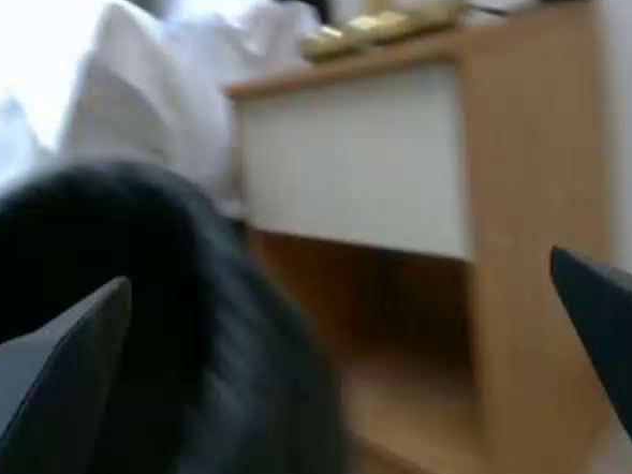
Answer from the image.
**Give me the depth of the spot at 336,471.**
The range from the camera to the spot at 336,471 is 28.0 centimeters.

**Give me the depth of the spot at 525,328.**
The range from the camera to the spot at 525,328 is 58.6 centimeters.

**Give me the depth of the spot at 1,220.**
The range from the camera to the spot at 1,220 is 35.8 centimeters.

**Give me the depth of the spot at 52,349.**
The range from the camera to the spot at 52,349 is 9.3 centimeters.

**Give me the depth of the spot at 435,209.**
The range from the camera to the spot at 435,209 is 53.8 centimeters.

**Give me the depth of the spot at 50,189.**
The range from the camera to the spot at 50,189 is 35.4 centimeters.

